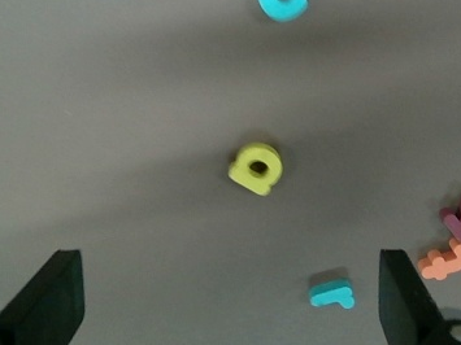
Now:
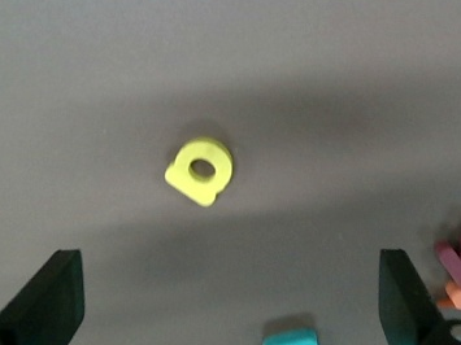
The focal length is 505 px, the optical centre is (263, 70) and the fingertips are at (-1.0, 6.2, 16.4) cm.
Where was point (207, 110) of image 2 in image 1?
[257, 122]
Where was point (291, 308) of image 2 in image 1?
[330, 264]
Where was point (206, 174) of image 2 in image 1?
[261, 171]
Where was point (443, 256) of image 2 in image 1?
[446, 219]
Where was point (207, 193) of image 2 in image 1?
[263, 186]
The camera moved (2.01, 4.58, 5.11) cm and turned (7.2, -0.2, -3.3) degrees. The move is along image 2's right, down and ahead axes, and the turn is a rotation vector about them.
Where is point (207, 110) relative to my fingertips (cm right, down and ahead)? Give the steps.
In image 1: (257, 122)
Lens distortion: small
Corrected for the turn = (257, 122) rotated by (-7.2, 0.2, 3.3) degrees = (254, 187)
Parallax in y = 187 - 110 = 77 px
Pixels from centre = 187 - 70 = 117 px
Depth = (focal length * move down - pixels from centre * move ahead) / parallax = (505 * 4.58 - 117 * 5.11) / 77 = (2312.9 - 597.87) / 77 = 1715.03 / 77 = 22.3 cm
Right of the camera = (x - centre x) * depth / focal length = (207 - 263) * 22.3 / 505 = -2.5 cm
Down from the camera = (y - centre y) * depth / focal length = (110 - 70) * 22.3 / 505 = 1.8 cm
Offset = (right, down, depth) - fingertips = (-2.5, 1.8, 22.3) - (-1.0, 6.2, 16.4) = (-1.5, -4.4, 5.9) cm
Between the fingers? no
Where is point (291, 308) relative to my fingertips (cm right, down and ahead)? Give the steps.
In image 1: (330, 264)
Lens distortion: small
Corrected for the turn = (330, 264) rotated by (-7.2, 0.2, 3.3) degrees = (322, 345)
Parallax in y = 345 - 308 = 37 px
Pixels from centre = 345 - 70 = 275 px
Depth = (focal length * move down - pixels from centre * move ahead) / parallax = (505 * 4.58 - 275 * 5.11) / 37 = (2312.9 - 1405.25) / 37 = 907.65 / 37 = 24.5 cm
Right of the camera = (x - centre x) * depth / focal length = (291 - 263) * 24.5 / 505 = 1.4 cm
Down from the camera = (y - centre y) * depth / focal length = (308 - 70) * 24.5 / 505 = 11.5 cm
Offset = (right, down, depth) - fingertips = (1.4, 11.5, 24.5) - (-1.0, 6.2, 16.4) = (2.4, 5.3, 8.1) cm
Between the fingers? no
